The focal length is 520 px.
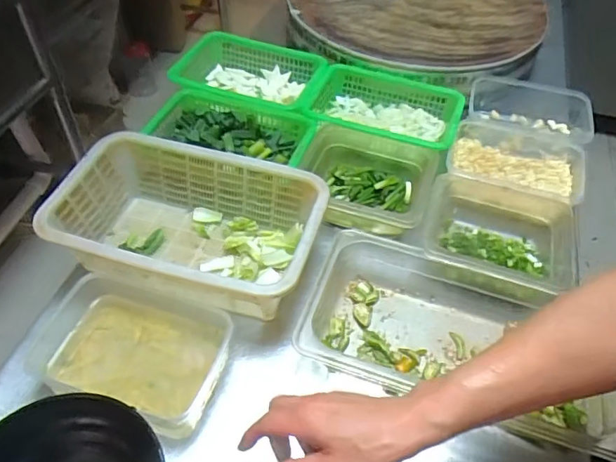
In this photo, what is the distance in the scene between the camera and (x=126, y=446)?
469mm

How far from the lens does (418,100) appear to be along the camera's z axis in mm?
813

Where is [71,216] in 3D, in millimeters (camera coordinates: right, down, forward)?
(-268, -16, 589)

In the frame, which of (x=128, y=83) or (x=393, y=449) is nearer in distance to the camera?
(x=393, y=449)

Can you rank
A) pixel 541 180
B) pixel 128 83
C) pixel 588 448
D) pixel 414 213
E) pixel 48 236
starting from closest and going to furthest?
pixel 588 448, pixel 48 236, pixel 414 213, pixel 541 180, pixel 128 83

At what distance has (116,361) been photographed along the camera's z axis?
21.04 inches

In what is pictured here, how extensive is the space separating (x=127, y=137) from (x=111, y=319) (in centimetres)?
22.1

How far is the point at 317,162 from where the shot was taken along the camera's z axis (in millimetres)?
743

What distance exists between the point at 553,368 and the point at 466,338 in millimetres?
228

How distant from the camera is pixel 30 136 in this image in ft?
4.58

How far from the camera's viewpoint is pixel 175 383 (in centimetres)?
53.1

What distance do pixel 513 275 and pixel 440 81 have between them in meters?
0.37

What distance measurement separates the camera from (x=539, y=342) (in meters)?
0.35

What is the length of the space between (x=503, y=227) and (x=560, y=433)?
291 mm

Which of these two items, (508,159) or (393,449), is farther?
(508,159)

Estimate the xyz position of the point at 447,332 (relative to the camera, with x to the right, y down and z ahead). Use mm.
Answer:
(157, 114, 582)

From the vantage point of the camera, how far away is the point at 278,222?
0.66 metres

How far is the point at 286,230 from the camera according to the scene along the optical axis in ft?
2.11

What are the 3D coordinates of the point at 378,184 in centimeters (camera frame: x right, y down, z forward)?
(9.6, -6.4, 71.0)

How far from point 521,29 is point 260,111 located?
1.579 feet

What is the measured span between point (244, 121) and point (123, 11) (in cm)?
136.2

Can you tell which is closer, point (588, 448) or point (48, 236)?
point (588, 448)

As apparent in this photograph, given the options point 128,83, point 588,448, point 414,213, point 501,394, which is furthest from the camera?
point 128,83
